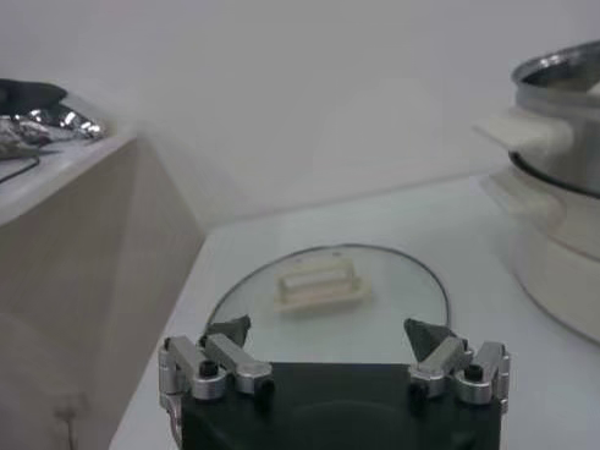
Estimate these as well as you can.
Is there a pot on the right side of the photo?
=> Yes, there is.
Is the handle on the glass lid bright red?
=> No, the handle on the glass lid is cream-coloured.
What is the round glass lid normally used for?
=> It is normally used to cover a pot or pan while cooking.
I need the actual distance from the cover near (337,300) to pixel (234,146), not the on-screen one. Answer in mm.
=> 371
